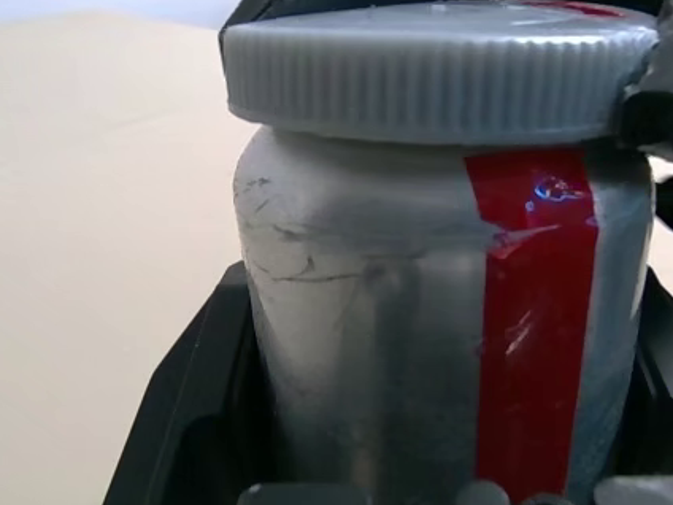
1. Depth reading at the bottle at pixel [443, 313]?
6.9 cm.
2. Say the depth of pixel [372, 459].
8.1 cm.
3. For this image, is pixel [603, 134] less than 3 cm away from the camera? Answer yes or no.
No.
